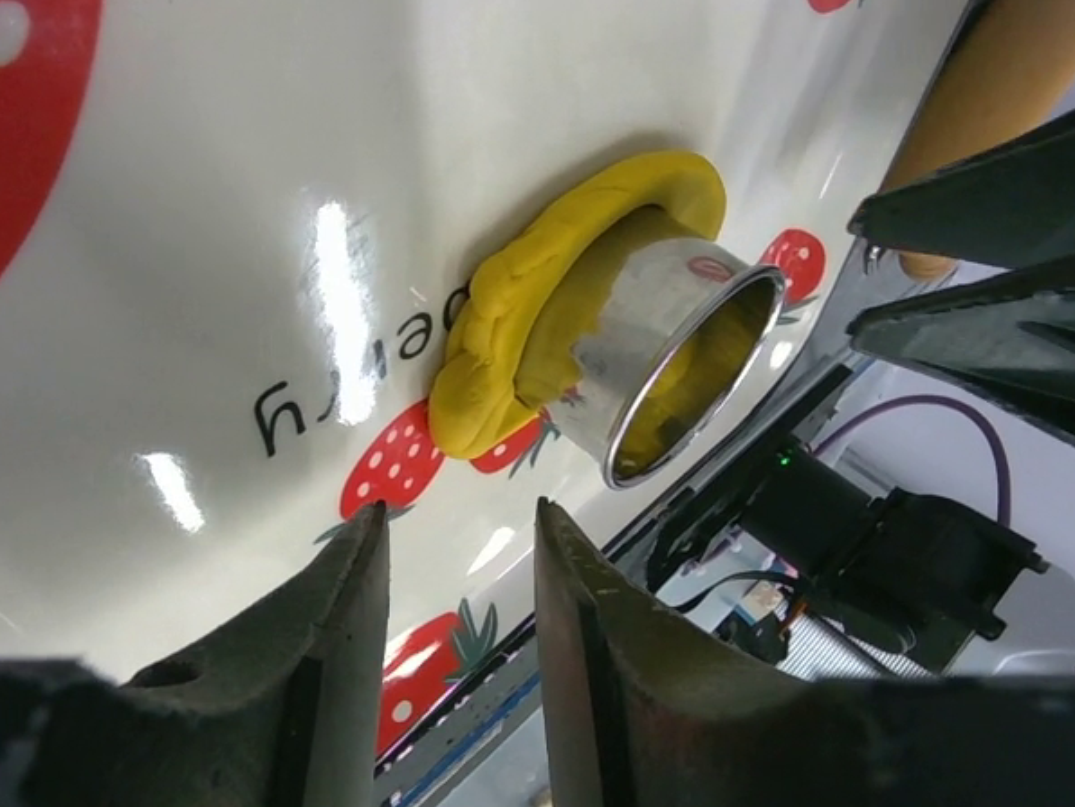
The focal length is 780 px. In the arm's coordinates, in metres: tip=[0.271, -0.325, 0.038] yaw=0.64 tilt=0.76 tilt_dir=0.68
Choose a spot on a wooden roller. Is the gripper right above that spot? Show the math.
Wooden roller: at (1036, 37)
Going straight down, the gripper lands at: (372, 436)
Error right in the image ≈ 0.281 m
Error up in the image ≈ 0.008 m
Image right, in the arm's axes = (cos(yaw), sin(yaw)) = (cos(0.64), sin(0.64)) = (0.802, 0.597)
Image up, in the arm's axes = (-sin(yaw), cos(yaw)) = (-0.597, 0.802)
Move = error right × image right + error up × image up = 0.281 × (0.802, 0.597) + 0.008 × (-0.597, 0.802) = (0.221, 0.174) m
Target = tip + move = (0.271, -0.325) + (0.221, 0.174) = (0.492, -0.151) m
Length of the move = √(0.221² + 0.174²) = 0.281 m
Lined up (within 0.02 m)? 0.281 ≥ 0.02, so no
